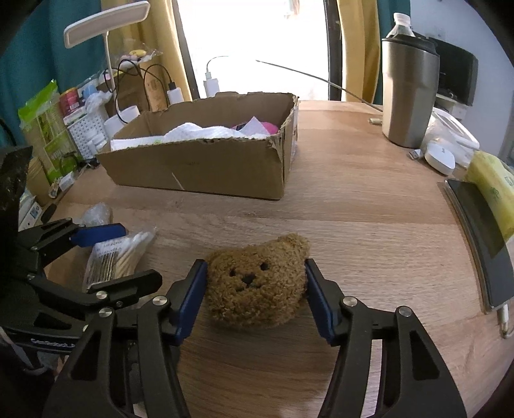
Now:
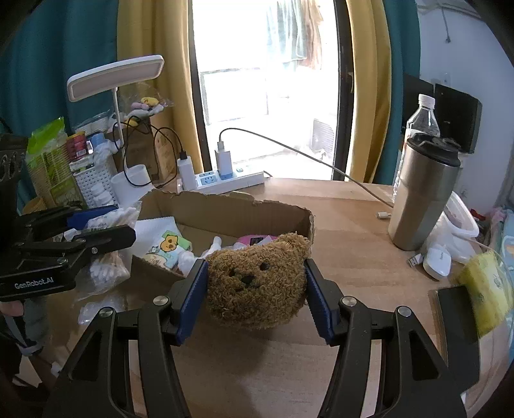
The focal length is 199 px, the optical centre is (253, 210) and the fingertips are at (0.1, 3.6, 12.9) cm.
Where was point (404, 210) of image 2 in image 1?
[393, 100]
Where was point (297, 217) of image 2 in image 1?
[283, 104]
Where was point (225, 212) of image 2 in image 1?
[211, 114]
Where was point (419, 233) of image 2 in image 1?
[414, 125]
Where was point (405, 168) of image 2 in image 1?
[386, 61]
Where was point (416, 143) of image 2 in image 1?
[392, 37]
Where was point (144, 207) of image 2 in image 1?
[134, 129]
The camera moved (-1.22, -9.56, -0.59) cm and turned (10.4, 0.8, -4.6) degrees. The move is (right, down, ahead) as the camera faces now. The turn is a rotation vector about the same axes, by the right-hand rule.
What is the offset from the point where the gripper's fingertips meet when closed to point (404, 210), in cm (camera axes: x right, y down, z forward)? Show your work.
Match in image 1: (393, 100)
Lens distortion: too large to triangulate
Depth ≈ 21.8 cm
Right of the camera ≈ 21.1 cm
Down from the camera ≈ 0.0 cm
From the fingertips = (right, down, depth) - fingertips = (21.1, 0.0, 21.8) - (0.1, 3.6, 12.9) = (21.0, -3.6, 8.9) cm
Between the fingers? no
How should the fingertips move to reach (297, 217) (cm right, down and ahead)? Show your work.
Match in image 1: (283, 104)
Lens distortion: too large to triangulate
Depth ≈ 24.4 cm
Right of the camera = (x - centre x) * depth / focal length = (297 - 253) * 24.4 / 199 = 5.4 cm
Down from the camera = (y - centre y) * depth / focal length = (217 - 210) * 24.4 / 199 = 0.9 cm
From the fingertips = (right, down, depth) - fingertips = (5.4, 0.9, 24.4) - (0.1, 3.6, 12.9) = (5.3, -2.7, 11.5) cm
Between the fingers? no
